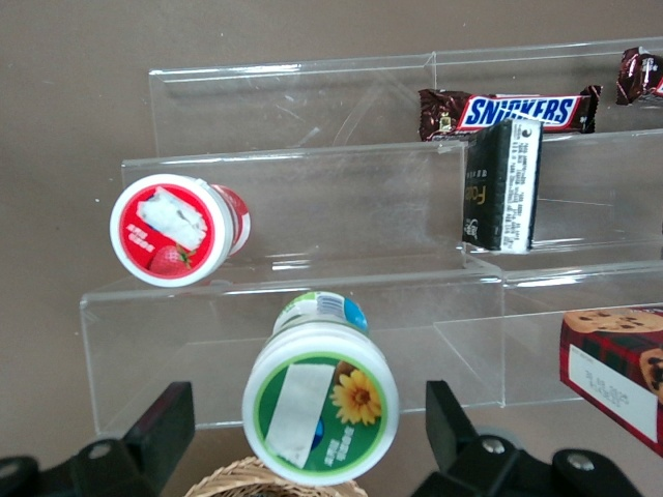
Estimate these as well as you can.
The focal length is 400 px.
Depth reading at point (543,410)? Reply in plain English. -> Estimated at 15.2 in.
hey which is further back, point (297,78) or the small white green-lidded gum bottle at pixel (320,413)
Reply in plain English. -> The farther one is point (297,78).
Let me check the distance from point (116,421) to point (543,410). Reply in plain English. -> It comes to 14.6 in.
Which is nearer to the camera, would you say: point (614,101) or point (116,421)? Reply in plain English. -> Point (116,421) is the nearer one.
